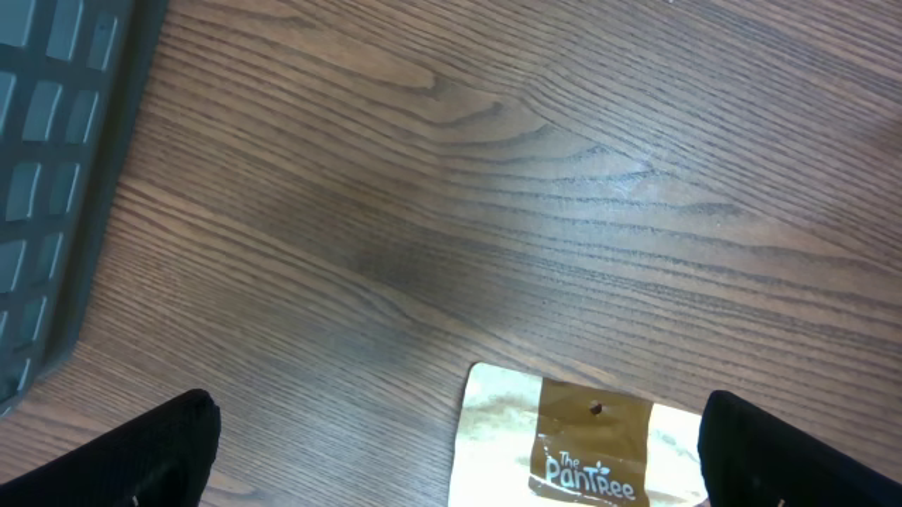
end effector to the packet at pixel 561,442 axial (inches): 5.2
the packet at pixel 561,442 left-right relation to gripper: right
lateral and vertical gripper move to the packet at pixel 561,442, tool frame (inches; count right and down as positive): (2.7, 6.2)
